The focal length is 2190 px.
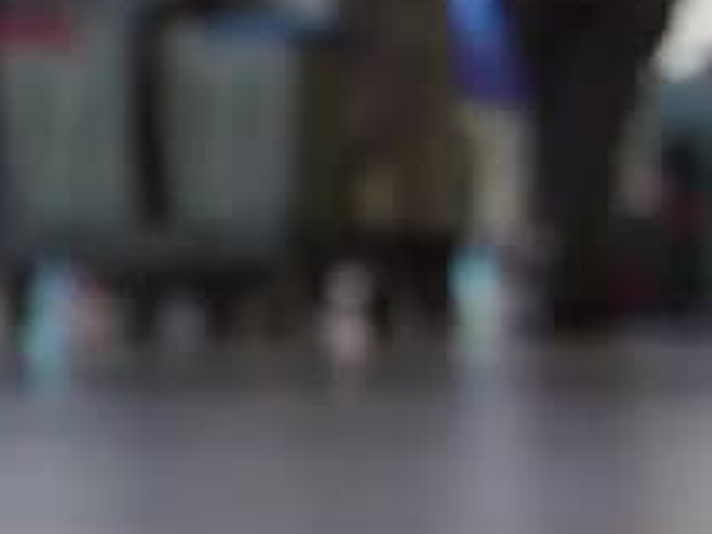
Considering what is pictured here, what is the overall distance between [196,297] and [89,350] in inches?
35.1

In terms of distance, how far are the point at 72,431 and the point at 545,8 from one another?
10.2 ft

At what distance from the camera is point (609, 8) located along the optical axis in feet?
17.3

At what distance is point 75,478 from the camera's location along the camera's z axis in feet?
6.04

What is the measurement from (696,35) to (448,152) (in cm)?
3266

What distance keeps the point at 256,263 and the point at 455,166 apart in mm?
1437

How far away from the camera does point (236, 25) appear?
5.67 metres

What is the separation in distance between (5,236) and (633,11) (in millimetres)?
1878

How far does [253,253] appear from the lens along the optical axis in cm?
557

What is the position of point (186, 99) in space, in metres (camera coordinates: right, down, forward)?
(-0.44, -0.44, 5.68)

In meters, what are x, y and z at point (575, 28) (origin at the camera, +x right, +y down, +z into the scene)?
(0.54, -0.59, 5.35)

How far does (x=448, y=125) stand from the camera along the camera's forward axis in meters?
6.78

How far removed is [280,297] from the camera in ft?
18.4

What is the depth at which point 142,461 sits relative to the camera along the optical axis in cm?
201

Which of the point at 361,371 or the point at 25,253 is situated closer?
the point at 361,371

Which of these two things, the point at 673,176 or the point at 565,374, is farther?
the point at 673,176

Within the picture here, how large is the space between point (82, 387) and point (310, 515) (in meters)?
1.91

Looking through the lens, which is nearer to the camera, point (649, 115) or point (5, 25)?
point (5, 25)

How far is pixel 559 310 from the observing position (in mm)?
5503

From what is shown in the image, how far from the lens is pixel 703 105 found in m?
9.68

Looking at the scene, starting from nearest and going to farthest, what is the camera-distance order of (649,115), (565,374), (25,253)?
(565,374) < (25,253) < (649,115)

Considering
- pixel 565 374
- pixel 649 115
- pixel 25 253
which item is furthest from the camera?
pixel 649 115

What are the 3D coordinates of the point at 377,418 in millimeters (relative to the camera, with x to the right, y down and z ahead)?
(26, 182, 2640)
